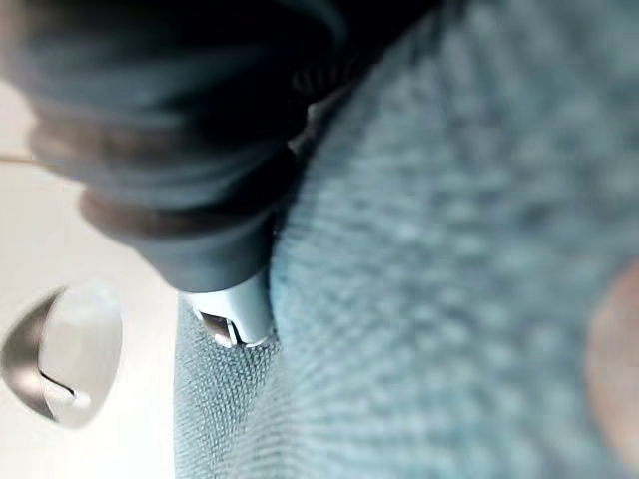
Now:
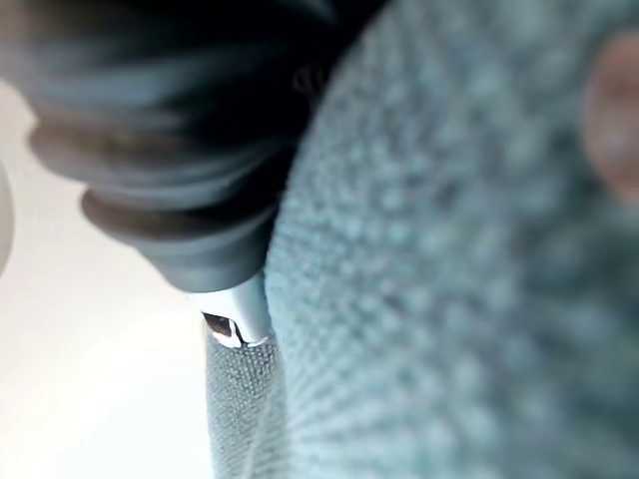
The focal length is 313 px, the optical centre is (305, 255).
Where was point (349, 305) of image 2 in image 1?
moved
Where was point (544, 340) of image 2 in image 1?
out of view
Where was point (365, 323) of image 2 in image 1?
moved
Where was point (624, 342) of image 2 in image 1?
out of view
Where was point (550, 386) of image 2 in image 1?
out of view
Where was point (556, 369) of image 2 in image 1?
out of view
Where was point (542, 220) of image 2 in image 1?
out of view
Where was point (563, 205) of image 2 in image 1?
out of view
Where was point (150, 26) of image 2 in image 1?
on the gripper
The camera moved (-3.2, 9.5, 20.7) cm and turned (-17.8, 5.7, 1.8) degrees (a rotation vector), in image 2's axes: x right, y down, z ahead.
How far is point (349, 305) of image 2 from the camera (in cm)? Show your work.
In image 1: it moved, so can't triangulate
Depth ≈ 5.3 cm
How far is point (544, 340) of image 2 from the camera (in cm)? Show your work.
In image 1: out of view, so can't triangulate
Depth ≈ 3.2 cm
